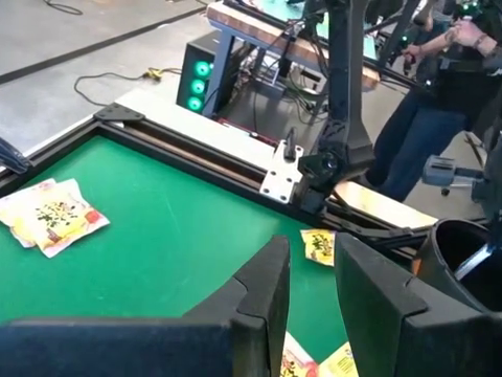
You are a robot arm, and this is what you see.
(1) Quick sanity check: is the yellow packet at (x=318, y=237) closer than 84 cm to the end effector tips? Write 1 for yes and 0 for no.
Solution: 1
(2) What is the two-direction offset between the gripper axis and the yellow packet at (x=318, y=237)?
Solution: 4.1 cm right; 19.0 cm down
